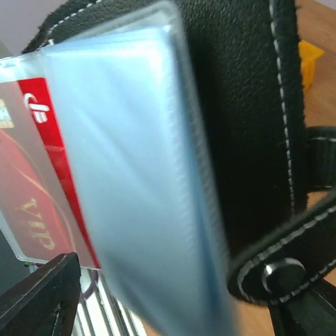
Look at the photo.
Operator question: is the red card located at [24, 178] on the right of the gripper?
No
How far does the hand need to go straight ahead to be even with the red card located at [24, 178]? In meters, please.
0.028 meters
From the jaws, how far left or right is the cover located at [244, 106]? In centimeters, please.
1.6 centimeters right
